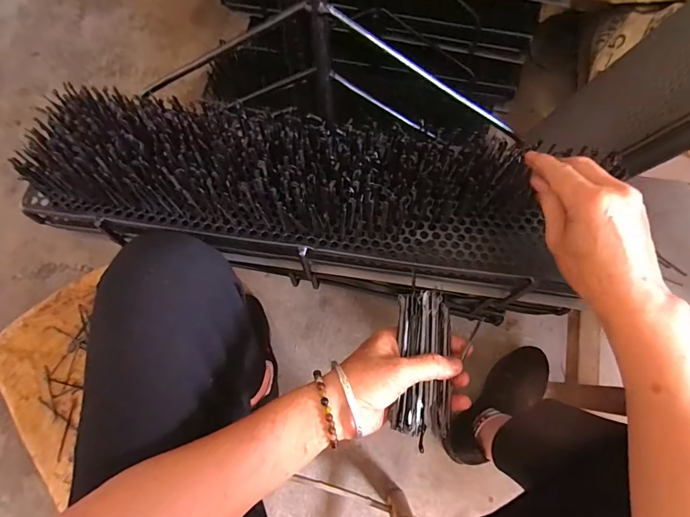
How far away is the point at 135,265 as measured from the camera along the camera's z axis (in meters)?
0.332

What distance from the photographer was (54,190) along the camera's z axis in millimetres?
406

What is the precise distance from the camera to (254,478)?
287 mm

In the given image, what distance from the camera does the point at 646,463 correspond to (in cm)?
25.5

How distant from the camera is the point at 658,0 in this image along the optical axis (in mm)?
697

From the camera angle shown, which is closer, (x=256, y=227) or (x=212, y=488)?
(x=212, y=488)

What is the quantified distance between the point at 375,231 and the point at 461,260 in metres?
0.089

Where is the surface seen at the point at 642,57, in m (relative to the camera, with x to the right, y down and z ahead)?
(0.359, -0.243, 0.468)

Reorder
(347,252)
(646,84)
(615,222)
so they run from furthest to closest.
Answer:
(646,84)
(347,252)
(615,222)

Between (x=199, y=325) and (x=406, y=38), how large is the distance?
0.677m

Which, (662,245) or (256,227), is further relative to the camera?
(662,245)

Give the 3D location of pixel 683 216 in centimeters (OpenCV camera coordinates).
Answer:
(72.1, -8.9, 82.6)

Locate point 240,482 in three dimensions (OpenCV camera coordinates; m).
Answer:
(-0.076, 0.163, 0.283)

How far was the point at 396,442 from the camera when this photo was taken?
0.718 metres

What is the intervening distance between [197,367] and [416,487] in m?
0.553

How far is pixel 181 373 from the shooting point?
32.4 cm

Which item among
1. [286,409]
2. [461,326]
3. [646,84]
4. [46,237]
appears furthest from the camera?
[46,237]

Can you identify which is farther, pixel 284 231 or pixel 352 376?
pixel 284 231

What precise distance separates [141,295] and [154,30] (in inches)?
40.19

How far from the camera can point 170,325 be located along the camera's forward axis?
0.318 meters

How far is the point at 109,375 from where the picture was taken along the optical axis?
318 millimetres

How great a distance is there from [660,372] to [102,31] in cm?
130.2

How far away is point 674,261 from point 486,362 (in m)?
0.466
